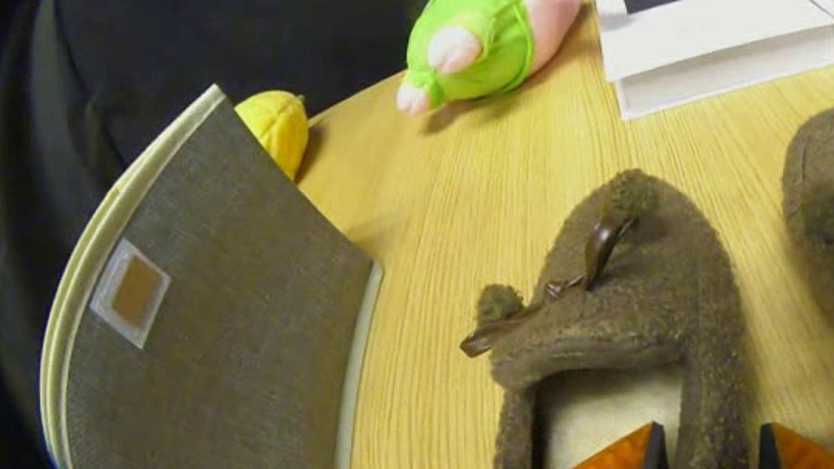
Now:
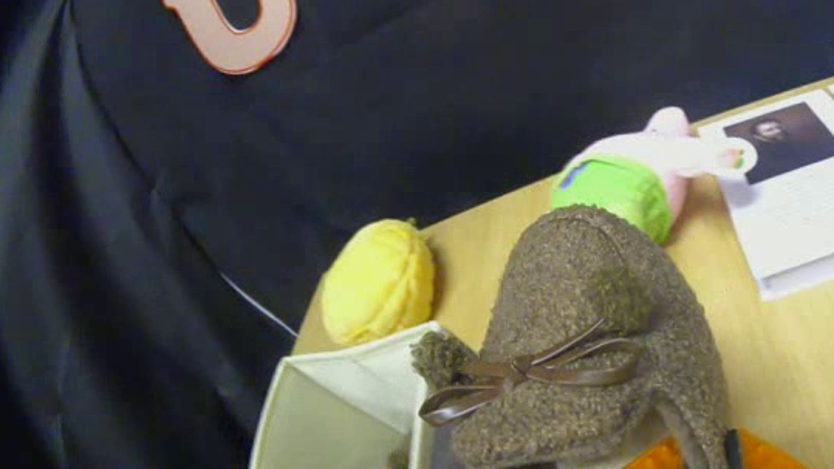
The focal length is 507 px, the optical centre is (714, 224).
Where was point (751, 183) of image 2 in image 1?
[630, 13]
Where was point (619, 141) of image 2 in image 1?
out of view
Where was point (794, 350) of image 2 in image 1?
[646, 166]
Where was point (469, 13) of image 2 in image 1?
out of view
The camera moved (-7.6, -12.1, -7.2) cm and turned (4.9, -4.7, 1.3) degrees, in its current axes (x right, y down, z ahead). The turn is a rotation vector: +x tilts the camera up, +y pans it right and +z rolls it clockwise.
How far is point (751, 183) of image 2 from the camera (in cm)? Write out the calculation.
Same point in image 1: (630, 13)
Lens distortion: too large to triangulate
Depth by eye ~ 48.2 cm
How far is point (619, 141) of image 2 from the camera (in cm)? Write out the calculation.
Same point in image 1: out of view, so can't triangulate
Depth by eye ~ 43.6 cm
